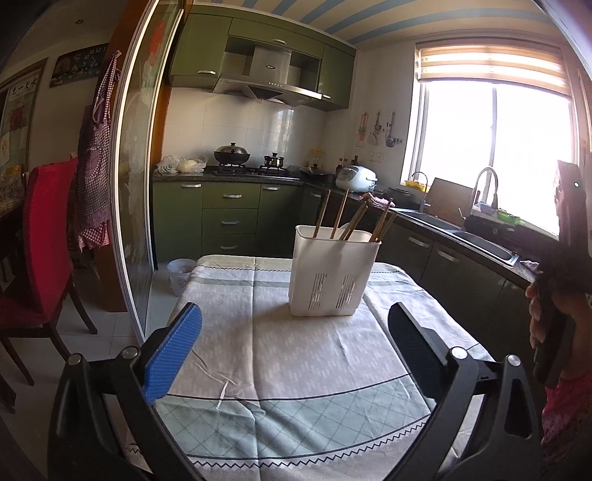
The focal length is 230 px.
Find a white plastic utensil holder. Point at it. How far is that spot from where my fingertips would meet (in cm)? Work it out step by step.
Where the fingertips would meet: pixel (293, 301), depth: about 13.1 cm
White plastic utensil holder: pixel (333, 273), depth: about 37.6 cm
Forward = object depth - fingertip depth = 37.6 - 13.1 = 24.5 cm
Right of the fingertips: about 6.6 cm
Down from the fingertips: about 1.8 cm
Distance = sqrt(forward^2 + right^2 + down^2) = sqrt(24.5^2 + 6.6^2 + 1.8^2) = 25.4 cm
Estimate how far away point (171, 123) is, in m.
1.70
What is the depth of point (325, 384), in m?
0.27
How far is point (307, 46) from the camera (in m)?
1.57
